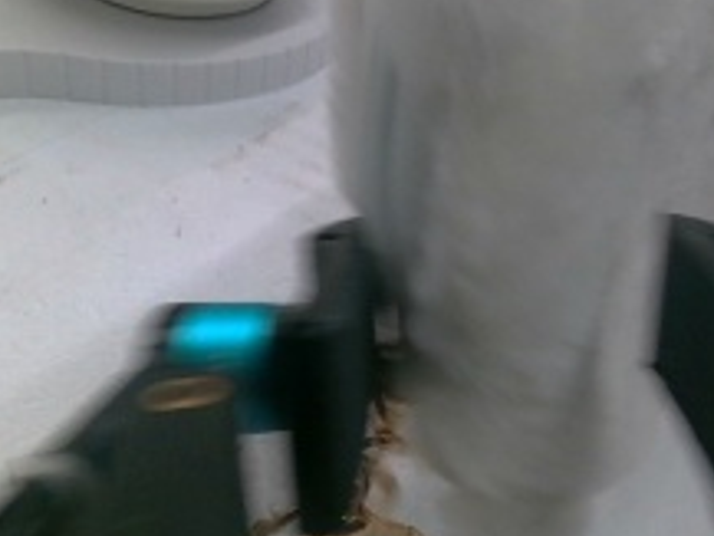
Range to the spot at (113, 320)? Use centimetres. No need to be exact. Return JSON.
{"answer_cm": 18}
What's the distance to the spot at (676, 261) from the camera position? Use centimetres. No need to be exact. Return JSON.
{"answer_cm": 9}
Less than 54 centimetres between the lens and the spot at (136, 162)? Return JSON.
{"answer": true}
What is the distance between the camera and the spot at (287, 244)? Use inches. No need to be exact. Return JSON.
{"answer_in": 8}
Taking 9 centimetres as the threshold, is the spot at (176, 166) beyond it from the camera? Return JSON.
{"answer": true}
